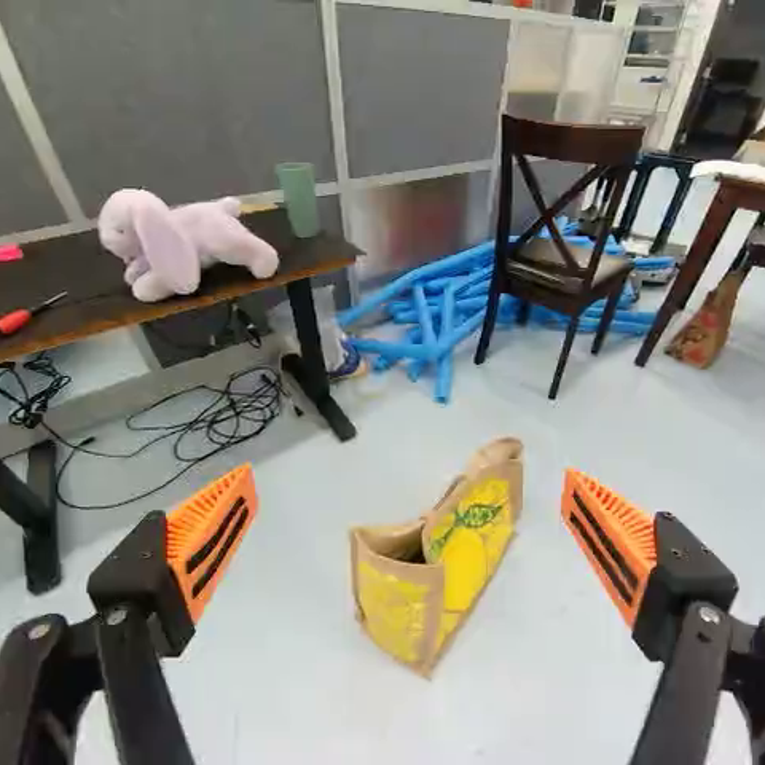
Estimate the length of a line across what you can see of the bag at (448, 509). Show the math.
Physical size ≈ 53.0 cm
Endpoints: (369, 635), (492, 442)
Size in pixels = sqrt((492 - 369)^2 + (635 - 442)^2) = 229 px
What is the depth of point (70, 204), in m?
1.068
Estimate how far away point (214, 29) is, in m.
1.032
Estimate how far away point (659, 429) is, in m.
1.429
